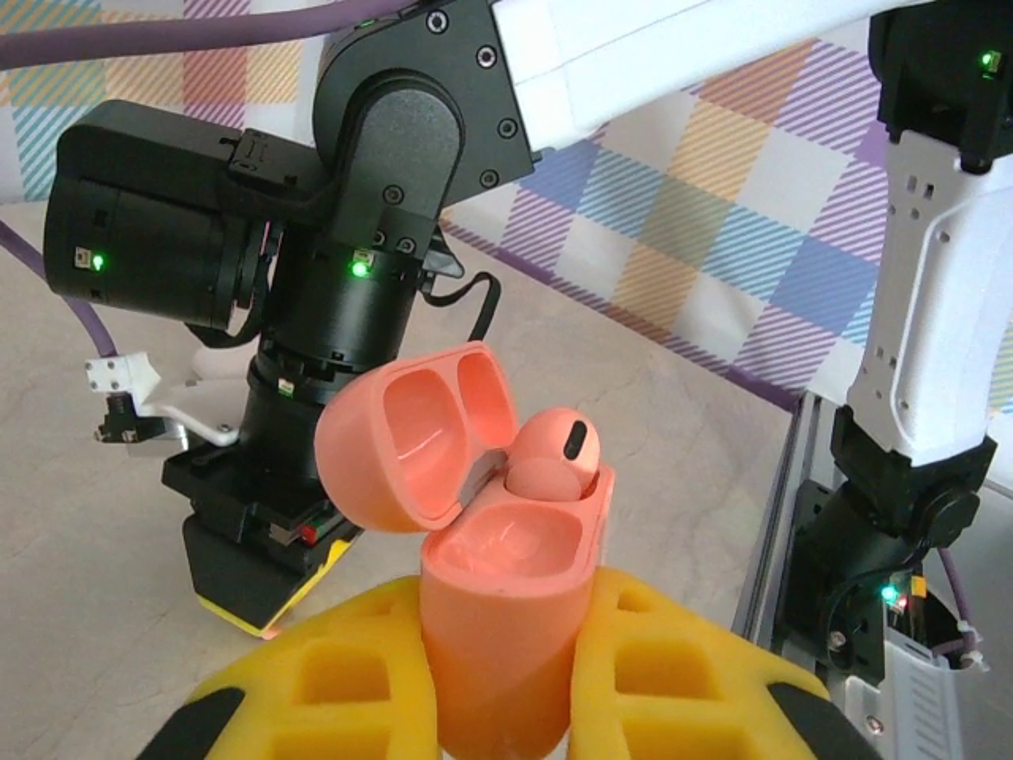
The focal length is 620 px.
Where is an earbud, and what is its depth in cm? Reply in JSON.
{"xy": [554, 458], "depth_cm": 9.9}
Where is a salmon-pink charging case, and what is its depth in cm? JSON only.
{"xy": [523, 616], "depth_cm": 6.6}
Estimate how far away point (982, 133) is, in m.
0.252
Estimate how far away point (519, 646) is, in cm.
6.7
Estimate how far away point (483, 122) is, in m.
0.194
